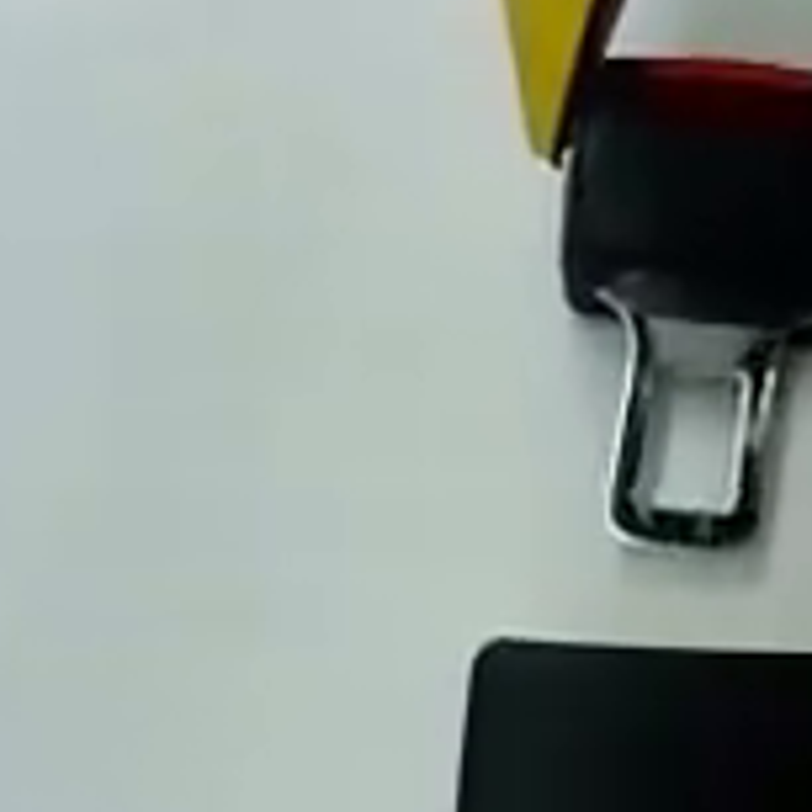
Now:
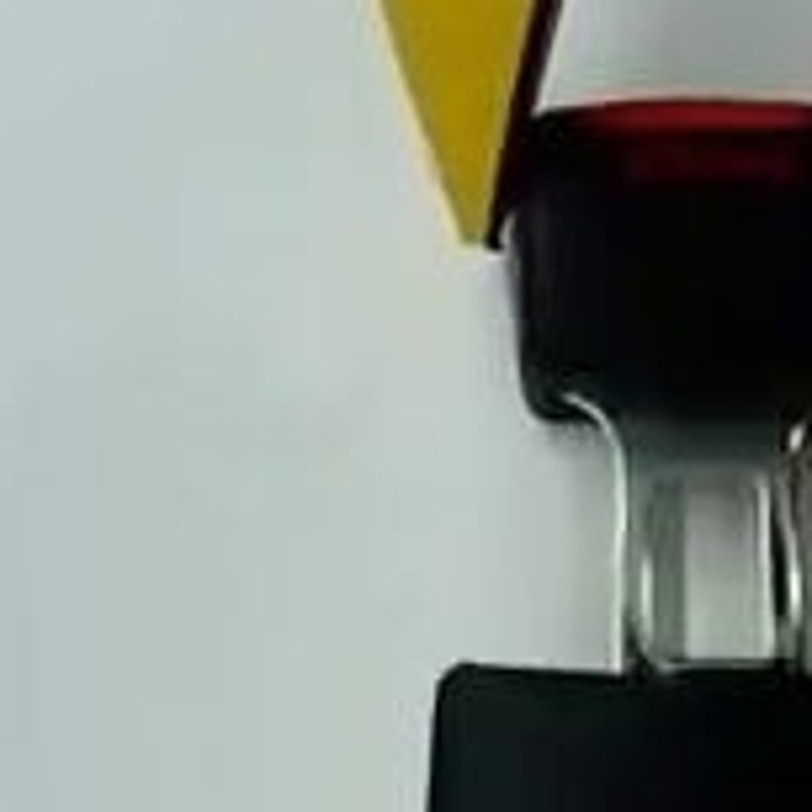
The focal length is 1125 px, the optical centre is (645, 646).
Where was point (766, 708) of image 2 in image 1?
[778, 688]
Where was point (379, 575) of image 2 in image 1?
[421, 587]
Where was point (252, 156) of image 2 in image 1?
[310, 201]
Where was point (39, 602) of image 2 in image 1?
[85, 598]
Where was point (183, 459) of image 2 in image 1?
[234, 472]
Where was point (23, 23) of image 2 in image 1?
[91, 67]
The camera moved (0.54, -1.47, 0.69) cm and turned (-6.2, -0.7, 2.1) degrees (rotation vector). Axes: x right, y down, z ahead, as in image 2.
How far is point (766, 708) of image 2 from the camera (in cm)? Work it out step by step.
In image 1: (778, 688)
Lens distortion: small
Corrected for the turn = (778, 688) rotated by (6.2, 0.7, -2.1) degrees = (791, 561)
Disparity in y = 561 - 708 = -147 px
Pixels from centre = 561 - 646 = -85 px
Depth = (focal length · move down - pixels from centre · move ahead) / disparity = (1125 · (-1.47) - (-85) · 0.69) / (-147) = (-1653.75 - (-58.65)) / (-147) = -1595.1 / (-147) = 10.9 cm
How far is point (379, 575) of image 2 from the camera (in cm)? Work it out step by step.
In image 1: (421, 587)
Lens distortion: small
Corrected for the turn = (421, 587) rotated by (6.2, 0.7, -2.1) degrees = (429, 472)
Disparity in y = 472 - 575 = -103 px
Pixels from centre = 472 - 646 = -174 px
Depth = (focal length · move down - pixels from centre · move ahead) / disparity = (1125 · (-1.47) - (-174) · 0.69) / (-103) = (-1653.75 - (-120.06)) / (-103) = -1533.69 / (-103) = 14.9 cm
